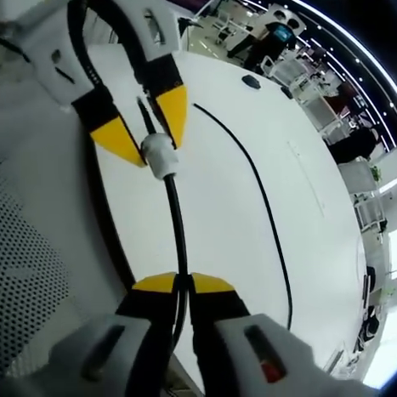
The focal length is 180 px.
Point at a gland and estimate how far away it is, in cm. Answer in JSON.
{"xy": [158, 155], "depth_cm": 10.6}
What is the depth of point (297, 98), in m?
3.759
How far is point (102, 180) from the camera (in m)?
0.225
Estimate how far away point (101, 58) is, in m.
0.327
